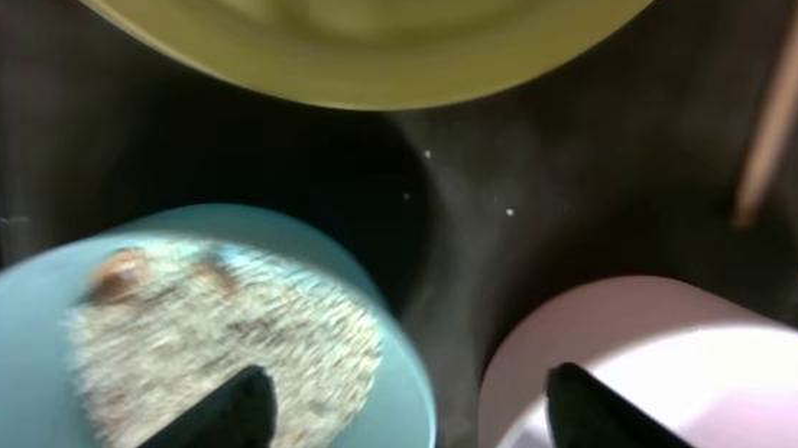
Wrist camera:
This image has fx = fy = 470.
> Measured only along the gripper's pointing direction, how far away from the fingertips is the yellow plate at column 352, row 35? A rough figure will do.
About 6 cm
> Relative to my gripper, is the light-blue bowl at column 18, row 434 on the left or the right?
Left
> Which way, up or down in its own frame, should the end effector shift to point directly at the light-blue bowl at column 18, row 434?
Down
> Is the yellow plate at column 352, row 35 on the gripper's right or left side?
Left
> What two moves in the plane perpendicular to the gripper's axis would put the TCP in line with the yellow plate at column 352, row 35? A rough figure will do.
Left by 1 cm, then up by 6 cm
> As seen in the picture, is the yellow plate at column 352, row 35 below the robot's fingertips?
No
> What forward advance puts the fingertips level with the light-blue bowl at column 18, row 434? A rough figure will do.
About 2 cm
